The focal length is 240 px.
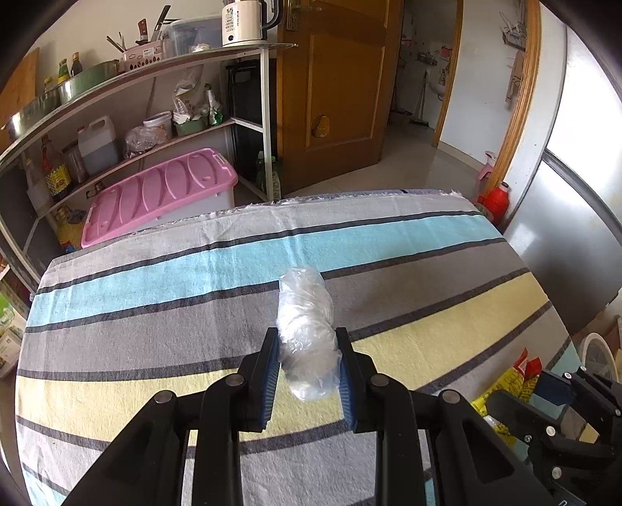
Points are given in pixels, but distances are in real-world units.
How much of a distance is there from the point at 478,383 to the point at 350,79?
49.86 inches

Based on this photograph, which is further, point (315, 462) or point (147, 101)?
point (147, 101)

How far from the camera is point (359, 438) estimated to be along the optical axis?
0.345 feet

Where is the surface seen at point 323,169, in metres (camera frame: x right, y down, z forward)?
(0.082, -0.549, 1.193)

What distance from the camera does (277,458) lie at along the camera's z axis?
3.81 inches

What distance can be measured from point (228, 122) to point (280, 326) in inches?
42.04

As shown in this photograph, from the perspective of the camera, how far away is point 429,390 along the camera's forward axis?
12.2cm

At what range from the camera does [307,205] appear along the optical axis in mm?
226

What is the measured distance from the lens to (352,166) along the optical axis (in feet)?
4.319

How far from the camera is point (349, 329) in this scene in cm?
15.0

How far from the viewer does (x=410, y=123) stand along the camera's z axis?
255.0cm

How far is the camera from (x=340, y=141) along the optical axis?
3.713ft

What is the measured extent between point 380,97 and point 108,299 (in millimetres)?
1494

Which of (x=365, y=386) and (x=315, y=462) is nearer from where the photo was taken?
(x=365, y=386)

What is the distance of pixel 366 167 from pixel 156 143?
1.223m

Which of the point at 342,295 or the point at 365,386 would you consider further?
the point at 342,295

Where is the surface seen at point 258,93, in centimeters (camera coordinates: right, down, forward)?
(-20.2, -72.8, 75.7)

